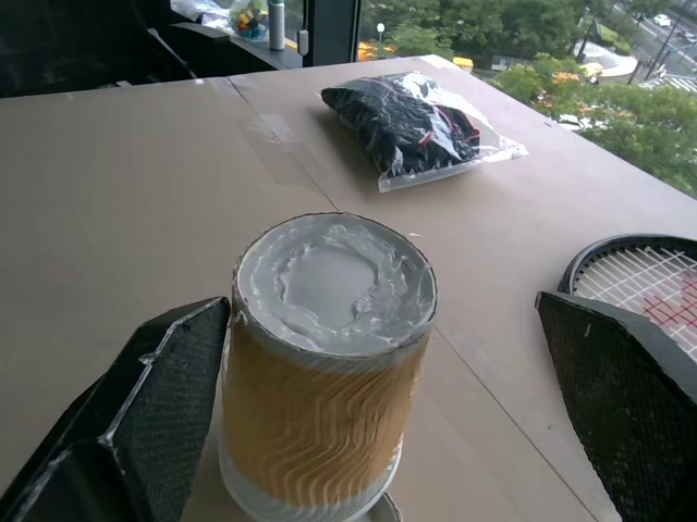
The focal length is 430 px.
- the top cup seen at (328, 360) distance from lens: 4.1 inches
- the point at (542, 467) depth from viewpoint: 9.5 inches
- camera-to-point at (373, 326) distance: 4.3 inches
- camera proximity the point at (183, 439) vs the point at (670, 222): the point at (183, 439)
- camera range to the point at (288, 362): 4.2 inches
